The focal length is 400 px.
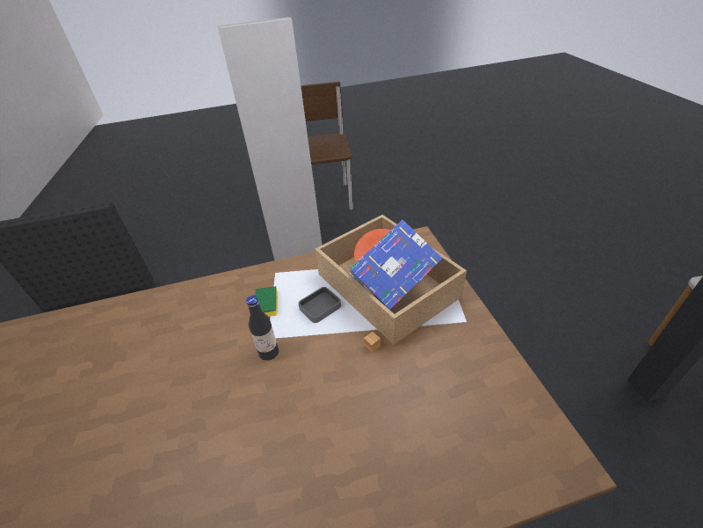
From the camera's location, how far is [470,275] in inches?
101.93

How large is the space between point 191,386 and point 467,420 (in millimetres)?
755

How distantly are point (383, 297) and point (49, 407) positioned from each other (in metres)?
0.975

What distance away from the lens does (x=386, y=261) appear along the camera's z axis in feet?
3.942

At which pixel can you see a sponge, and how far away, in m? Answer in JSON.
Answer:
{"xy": [268, 300], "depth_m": 1.322}

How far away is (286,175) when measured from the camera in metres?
2.378

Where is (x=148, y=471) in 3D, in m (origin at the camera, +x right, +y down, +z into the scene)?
(-0.487, 0.498, 0.970)

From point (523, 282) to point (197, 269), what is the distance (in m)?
2.150

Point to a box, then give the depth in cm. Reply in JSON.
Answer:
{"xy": [394, 265], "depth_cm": 119.9}

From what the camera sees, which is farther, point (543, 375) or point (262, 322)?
point (543, 375)

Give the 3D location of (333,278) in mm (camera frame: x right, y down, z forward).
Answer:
(-60, 49, 1350)

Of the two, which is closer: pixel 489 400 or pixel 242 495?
pixel 242 495

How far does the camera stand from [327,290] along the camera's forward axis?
1.358 metres

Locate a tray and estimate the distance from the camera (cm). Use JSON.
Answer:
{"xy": [319, 304], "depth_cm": 133.2}

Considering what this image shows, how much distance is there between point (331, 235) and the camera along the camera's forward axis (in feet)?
9.763

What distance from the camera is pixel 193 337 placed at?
1266 millimetres

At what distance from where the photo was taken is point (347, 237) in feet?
4.655

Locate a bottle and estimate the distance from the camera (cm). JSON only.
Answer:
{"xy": [262, 330], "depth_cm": 109.8}

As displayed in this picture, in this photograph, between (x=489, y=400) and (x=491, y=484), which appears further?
(x=489, y=400)

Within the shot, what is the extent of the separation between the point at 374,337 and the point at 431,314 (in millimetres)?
200

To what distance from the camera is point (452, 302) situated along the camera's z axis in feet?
4.280
